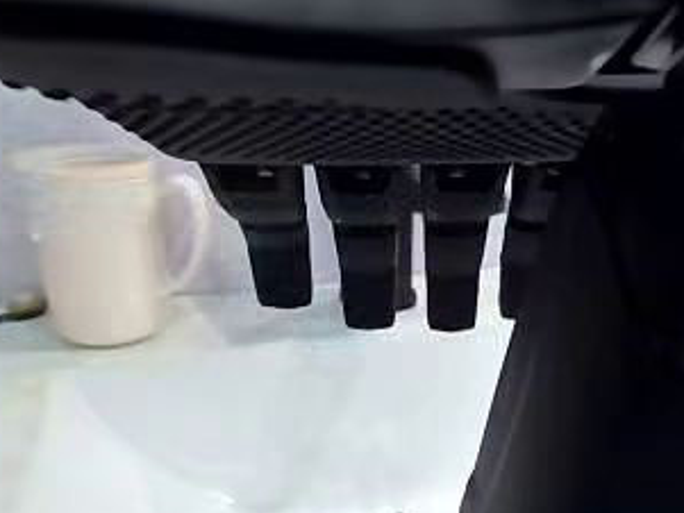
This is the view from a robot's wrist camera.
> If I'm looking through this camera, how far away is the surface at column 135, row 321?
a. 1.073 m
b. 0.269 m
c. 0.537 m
c. 0.537 m
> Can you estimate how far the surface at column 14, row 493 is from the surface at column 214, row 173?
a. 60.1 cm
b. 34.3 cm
b. 34.3 cm
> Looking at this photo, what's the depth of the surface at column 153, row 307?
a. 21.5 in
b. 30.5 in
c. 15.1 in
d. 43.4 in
a. 21.5 in
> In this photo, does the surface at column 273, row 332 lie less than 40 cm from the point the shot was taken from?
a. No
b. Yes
a. No
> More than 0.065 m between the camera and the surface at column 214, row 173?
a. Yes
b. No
a. Yes
